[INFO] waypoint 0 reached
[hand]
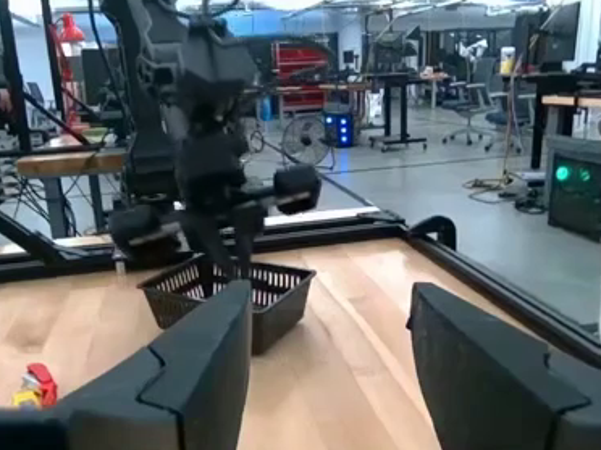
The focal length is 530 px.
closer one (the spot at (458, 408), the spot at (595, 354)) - the spot at (458, 408)
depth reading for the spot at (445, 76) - 4984mm
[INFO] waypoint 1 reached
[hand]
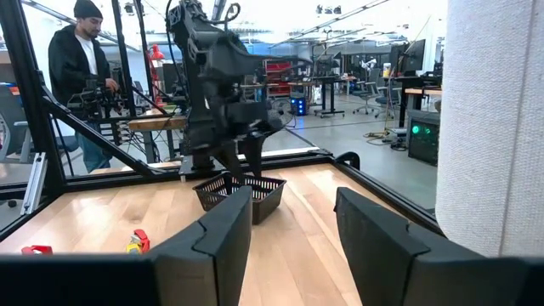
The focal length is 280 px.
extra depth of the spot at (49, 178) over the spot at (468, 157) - 532mm
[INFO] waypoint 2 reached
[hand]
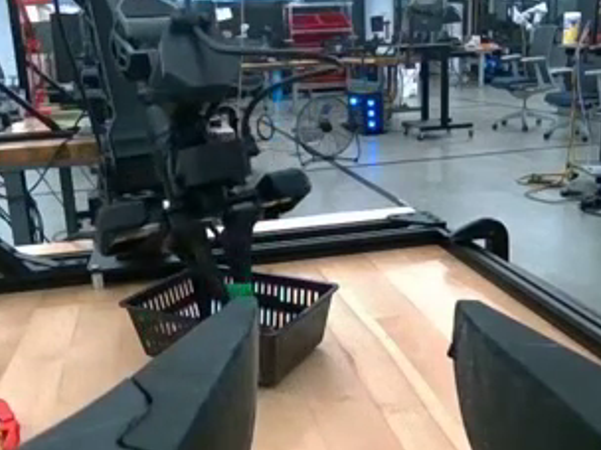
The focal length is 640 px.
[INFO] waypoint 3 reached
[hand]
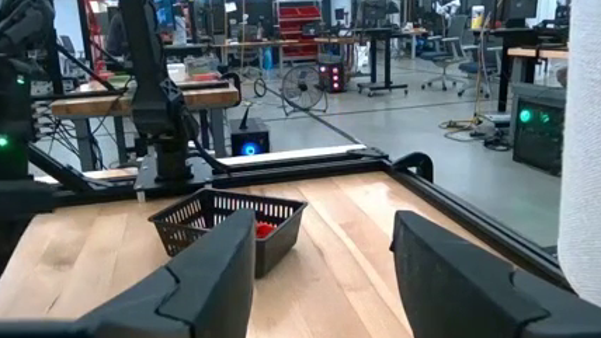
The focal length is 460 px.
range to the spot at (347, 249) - 546mm
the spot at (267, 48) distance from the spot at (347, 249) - 4508mm
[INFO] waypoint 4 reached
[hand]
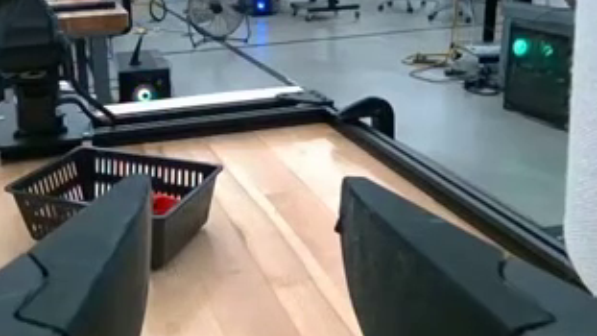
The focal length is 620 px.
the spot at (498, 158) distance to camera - 3038mm
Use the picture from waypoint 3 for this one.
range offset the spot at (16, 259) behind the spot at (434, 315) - 462mm
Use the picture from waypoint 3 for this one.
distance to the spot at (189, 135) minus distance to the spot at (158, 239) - 142mm
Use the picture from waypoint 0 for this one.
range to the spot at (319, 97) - 5178mm
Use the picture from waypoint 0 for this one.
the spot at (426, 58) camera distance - 5116mm
